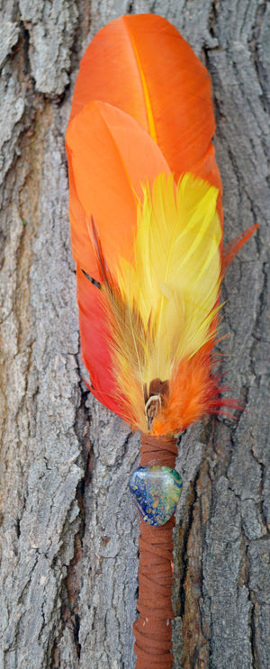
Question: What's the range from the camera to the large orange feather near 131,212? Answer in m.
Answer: 0.341 m, roughly.

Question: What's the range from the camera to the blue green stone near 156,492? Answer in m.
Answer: 0.317 m, roughly.

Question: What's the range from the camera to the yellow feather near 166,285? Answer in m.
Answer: 0.328 m, roughly.

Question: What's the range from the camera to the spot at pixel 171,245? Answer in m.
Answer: 0.333 m, roughly.

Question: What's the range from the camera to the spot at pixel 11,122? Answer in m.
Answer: 0.414 m, roughly.

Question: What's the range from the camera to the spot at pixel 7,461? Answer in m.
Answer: 0.369 m, roughly.

